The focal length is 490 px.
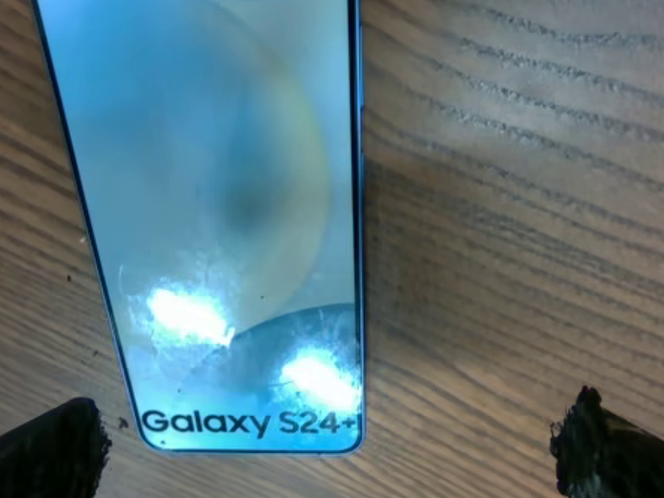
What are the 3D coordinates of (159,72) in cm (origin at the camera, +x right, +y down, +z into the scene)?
(-4.1, -4.2, 11.6)

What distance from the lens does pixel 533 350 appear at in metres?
0.150

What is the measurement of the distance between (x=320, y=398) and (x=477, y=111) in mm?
95

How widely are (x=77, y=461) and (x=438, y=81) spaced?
0.114m

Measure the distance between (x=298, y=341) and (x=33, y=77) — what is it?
0.099m

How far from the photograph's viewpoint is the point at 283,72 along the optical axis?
0.115 meters

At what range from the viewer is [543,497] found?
174 millimetres

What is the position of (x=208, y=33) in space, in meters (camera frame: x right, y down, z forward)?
(-0.028, -0.050, 0.113)

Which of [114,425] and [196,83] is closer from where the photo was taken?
[196,83]

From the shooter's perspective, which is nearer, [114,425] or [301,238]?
[301,238]

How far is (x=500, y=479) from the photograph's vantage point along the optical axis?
0.172 meters

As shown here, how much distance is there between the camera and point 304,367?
14.6cm

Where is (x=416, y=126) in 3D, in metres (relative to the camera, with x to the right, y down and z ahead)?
(0.022, -0.032, 0.126)

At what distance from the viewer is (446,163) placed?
129mm

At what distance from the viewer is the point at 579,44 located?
0.117 metres

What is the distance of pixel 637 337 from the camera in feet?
0.481

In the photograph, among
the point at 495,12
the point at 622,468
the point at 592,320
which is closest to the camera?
the point at 622,468

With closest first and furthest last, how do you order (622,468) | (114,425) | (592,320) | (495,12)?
(622,468) < (495,12) < (592,320) < (114,425)

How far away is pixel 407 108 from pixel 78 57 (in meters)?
0.080

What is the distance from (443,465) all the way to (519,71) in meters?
0.131

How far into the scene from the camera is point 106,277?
13.8 centimetres

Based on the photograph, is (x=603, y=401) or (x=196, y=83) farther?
(x=603, y=401)
